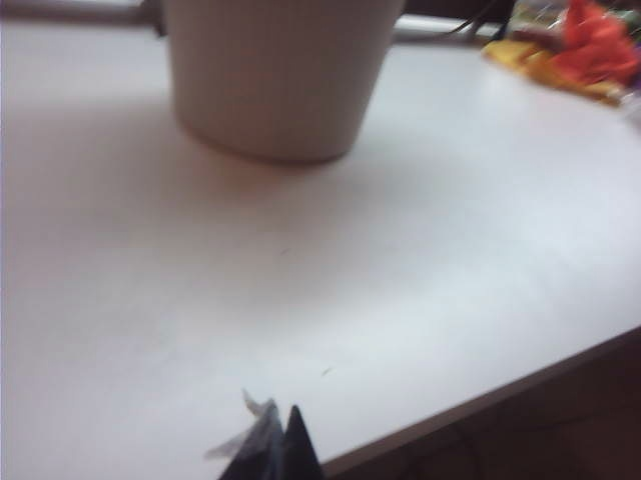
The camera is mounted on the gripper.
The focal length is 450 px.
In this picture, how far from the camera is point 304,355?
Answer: Roughly 26.2 cm.
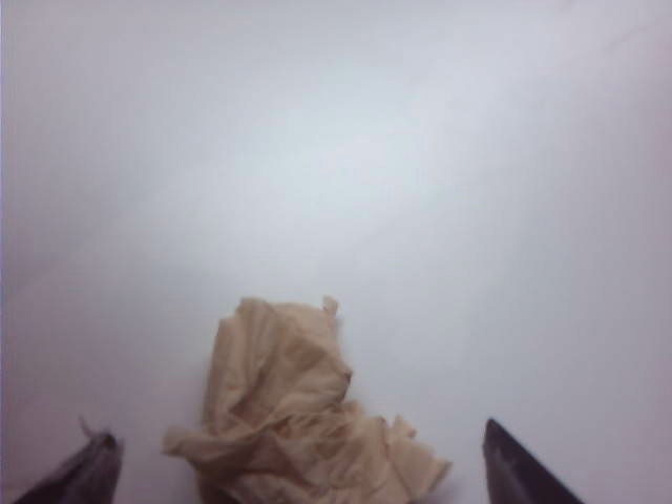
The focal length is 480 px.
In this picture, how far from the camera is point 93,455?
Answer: Roughly 8.5 cm.
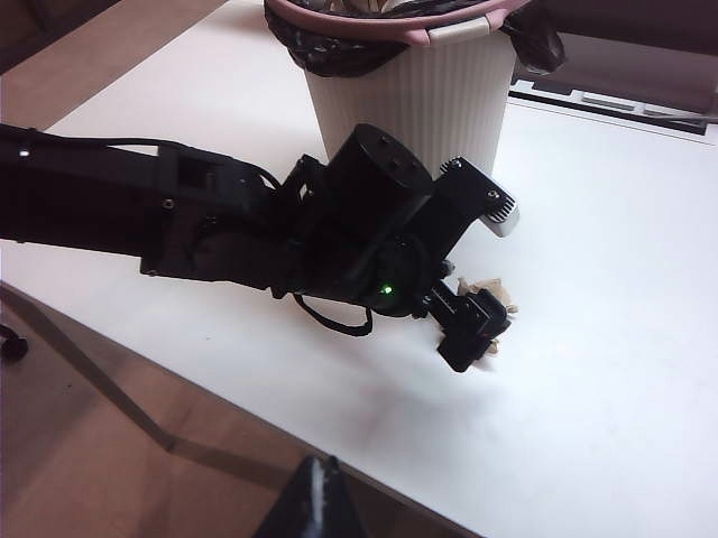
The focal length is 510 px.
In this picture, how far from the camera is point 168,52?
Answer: Roughly 92.5 cm.
